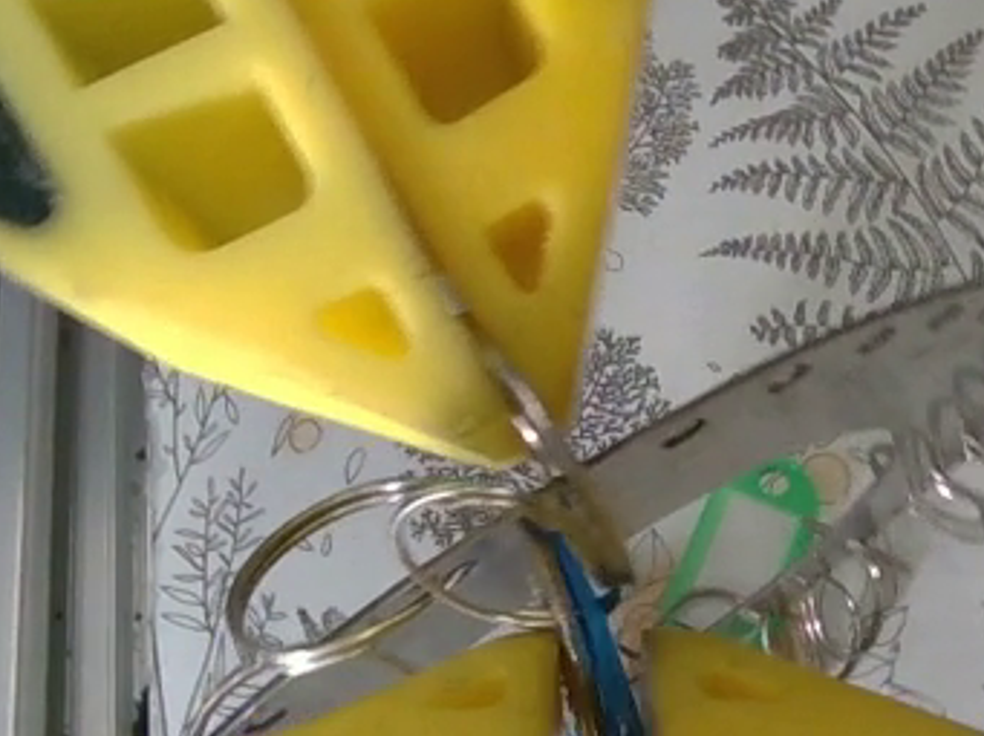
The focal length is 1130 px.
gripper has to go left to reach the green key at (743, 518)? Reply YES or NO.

NO.

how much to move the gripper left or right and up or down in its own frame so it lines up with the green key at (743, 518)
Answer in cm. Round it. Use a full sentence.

Move the gripper 3 cm to the right and 8 cm down.

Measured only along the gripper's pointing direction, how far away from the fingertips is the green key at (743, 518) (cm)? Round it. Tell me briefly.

12 cm or so.

